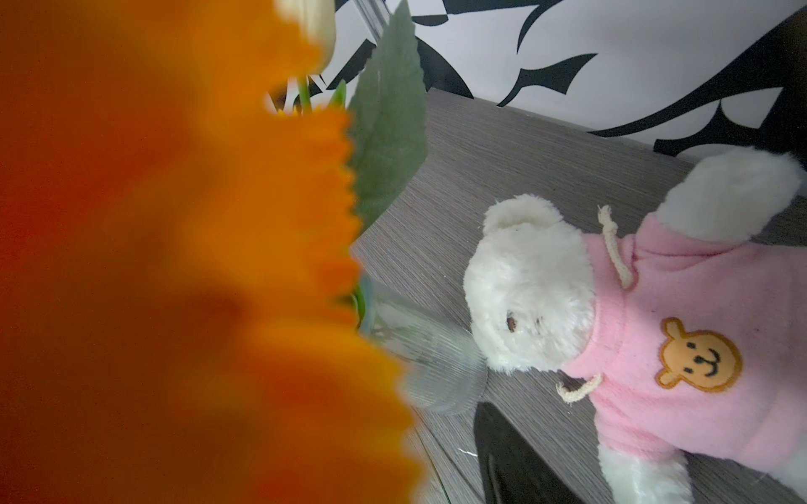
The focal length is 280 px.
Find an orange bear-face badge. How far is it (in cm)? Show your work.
Pixel: (702, 359)
Edge pixels: (697, 388), (703, 330)
Size in pixels = sqrt((703 - 697)**2 + (388 - 330)**2) = 58 px
Real size ~ 3.0 cm
Distance from the camera = focal length * real size / size in pixels = 280 * 3.0 / 58 = 14.5 cm
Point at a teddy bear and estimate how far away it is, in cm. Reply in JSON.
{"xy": [668, 313], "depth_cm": 16.3}
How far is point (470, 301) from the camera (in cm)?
25.5
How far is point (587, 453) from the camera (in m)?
0.22
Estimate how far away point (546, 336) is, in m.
0.19
